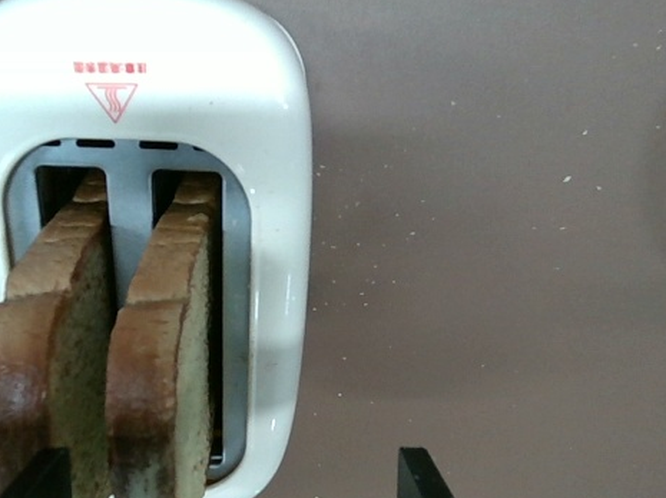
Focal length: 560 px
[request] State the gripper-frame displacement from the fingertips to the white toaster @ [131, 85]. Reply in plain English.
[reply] The arm brings its fingertips to the white toaster @ [131, 85] by translating the gripper 35 millimeters left, 114 millimeters up and 26 millimeters forward.
